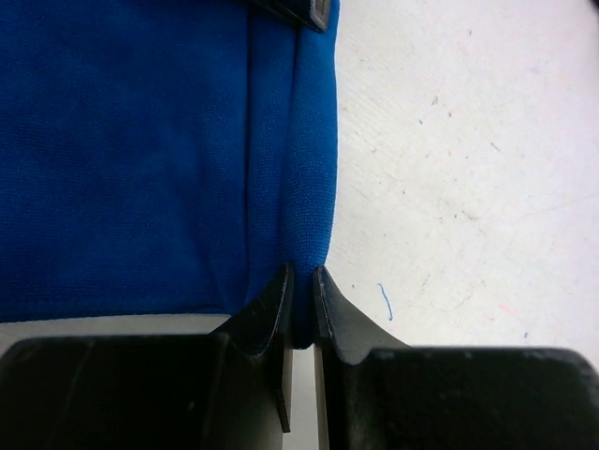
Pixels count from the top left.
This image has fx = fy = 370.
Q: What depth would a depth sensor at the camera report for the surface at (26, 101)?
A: Roughly 14.4 cm
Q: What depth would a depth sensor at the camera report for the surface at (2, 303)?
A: Roughly 14.0 cm
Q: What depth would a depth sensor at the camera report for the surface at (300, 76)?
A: Roughly 17.1 cm
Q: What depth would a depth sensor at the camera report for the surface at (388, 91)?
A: Roughly 22.5 cm
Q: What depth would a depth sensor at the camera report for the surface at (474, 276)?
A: Roughly 25.3 cm
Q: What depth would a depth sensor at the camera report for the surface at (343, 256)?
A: Roughly 20.7 cm
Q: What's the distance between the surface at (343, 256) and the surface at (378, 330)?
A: Roughly 12.2 cm
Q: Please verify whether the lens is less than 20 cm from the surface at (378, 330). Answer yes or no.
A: Yes
